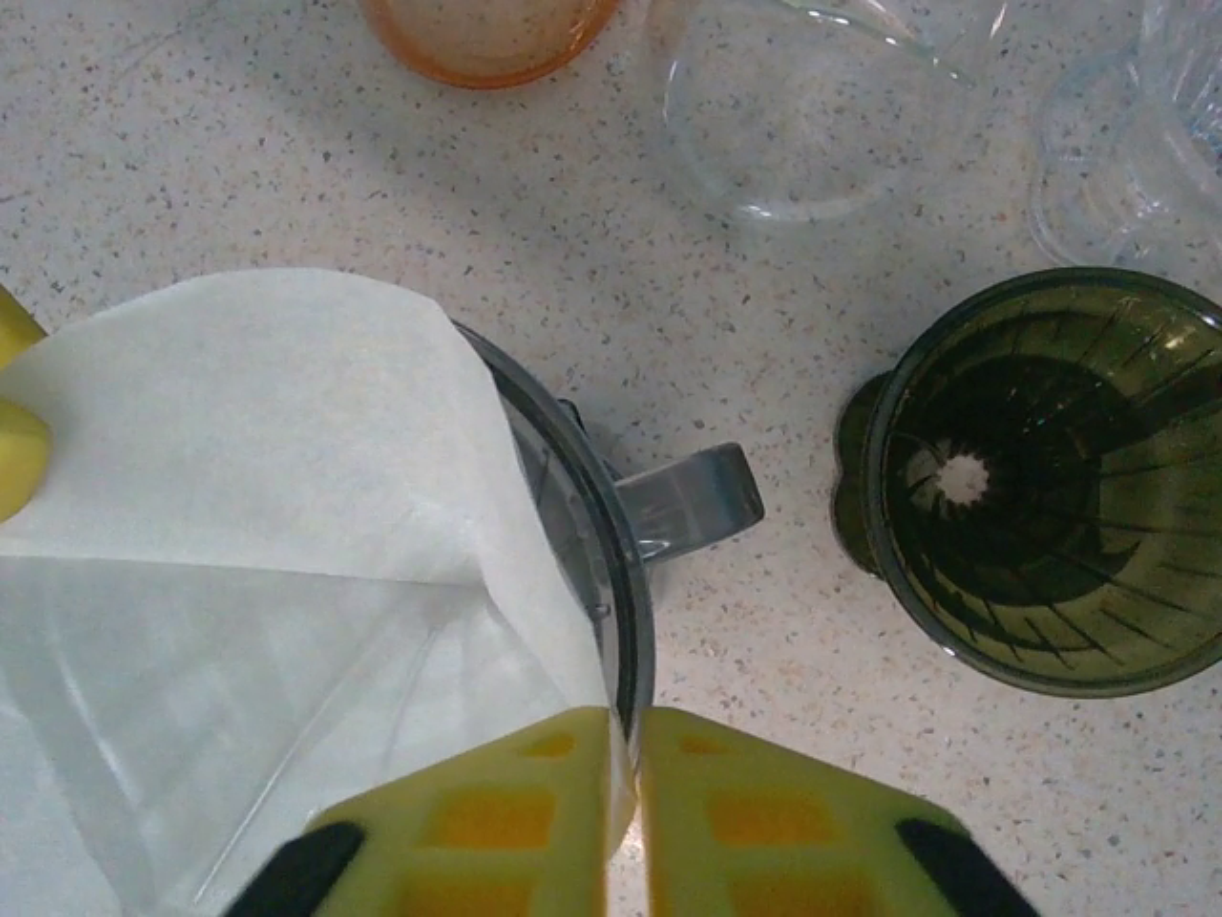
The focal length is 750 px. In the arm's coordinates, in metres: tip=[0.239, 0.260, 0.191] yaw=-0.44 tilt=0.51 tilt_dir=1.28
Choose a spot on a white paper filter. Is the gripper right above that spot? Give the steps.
White paper filter: at (270, 421)
Where the gripper would land: (637, 693)
Error right in the image ≈ -0.057 m
Error up in the image ≈ 0.043 m
Image right, in the arm's axes = (cos(yaw), sin(yaw)) = (cos(-0.44), sin(-0.44)) = (0.905, -0.426)
Image up, in the arm's axes = (-sin(yaw), cos(yaw)) = (0.426, 0.905)
Move = error right × image right + error up × image up = -0.057 × (0.905, -0.426) + 0.043 × (0.426, 0.905) = (-0.033, 0.063) m
Target = tip + move = (0.239, 0.260) + (-0.033, 0.063) = (0.206, 0.323) m
Length of the move = √((-0.033)² + 0.063²) = 0.071 m
Lined up (within 0.02 m)? 0.071 ≥ 0.02, so no
